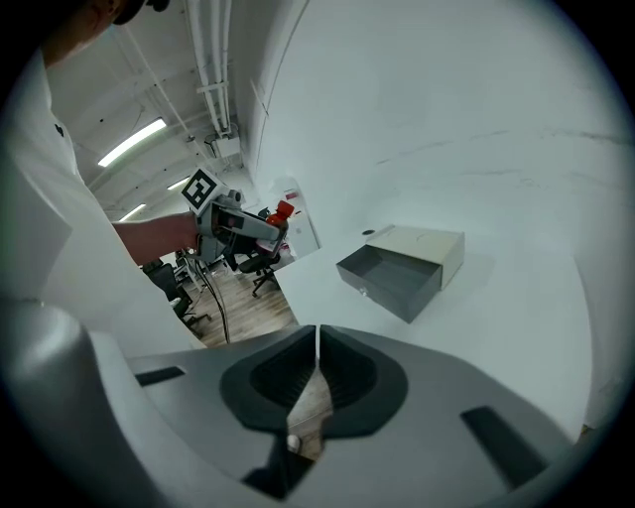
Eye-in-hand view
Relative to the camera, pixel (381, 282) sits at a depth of 0.329 m.
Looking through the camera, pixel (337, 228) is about 1.104 m away.
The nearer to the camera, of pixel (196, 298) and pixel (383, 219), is pixel (383, 219).
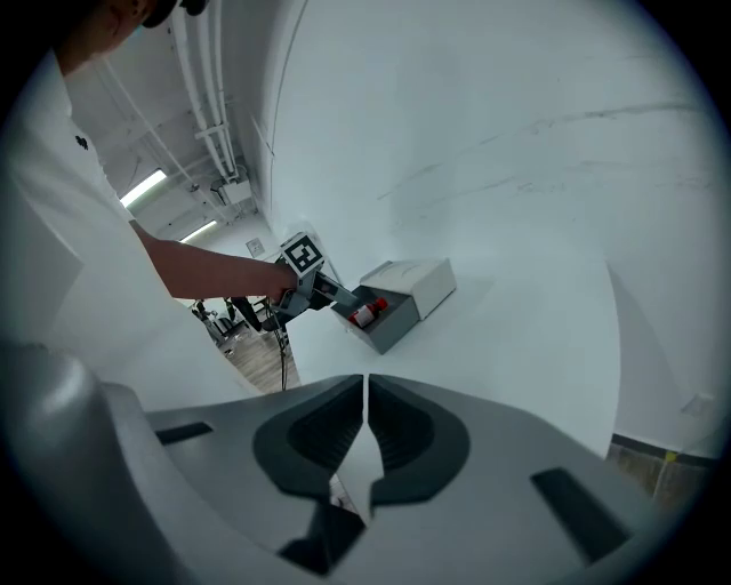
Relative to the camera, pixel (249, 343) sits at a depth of 2.715 m.
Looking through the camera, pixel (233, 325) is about 3.771 m away.
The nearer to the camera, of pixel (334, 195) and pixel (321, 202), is pixel (334, 195).
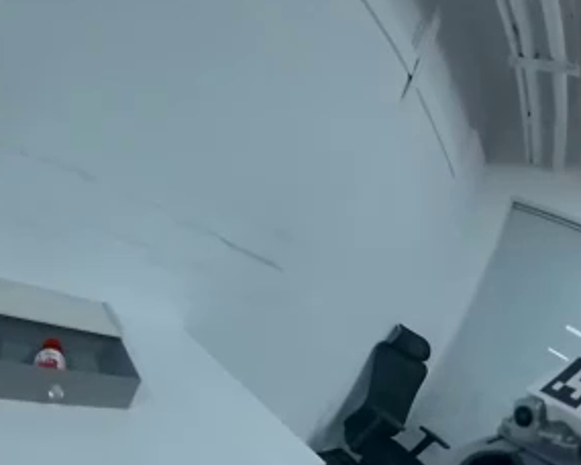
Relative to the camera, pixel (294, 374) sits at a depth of 1.290 m.
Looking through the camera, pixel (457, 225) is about 2.088 m away.
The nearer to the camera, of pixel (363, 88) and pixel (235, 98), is pixel (235, 98).
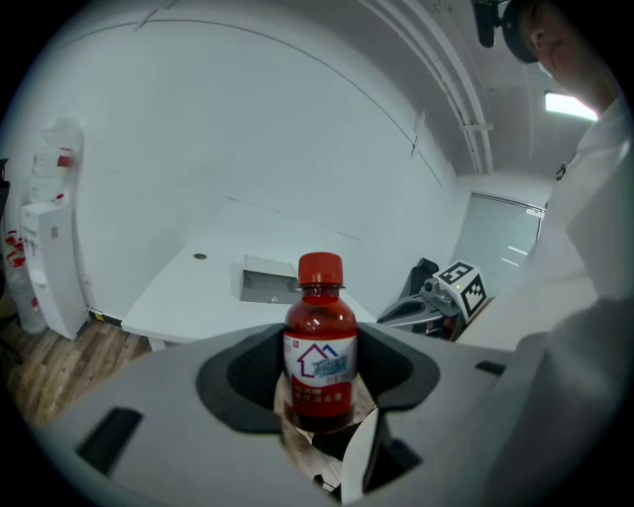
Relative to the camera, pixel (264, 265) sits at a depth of 0.591 m.
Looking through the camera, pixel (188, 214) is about 0.575 m away.
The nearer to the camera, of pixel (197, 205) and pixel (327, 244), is pixel (197, 205).
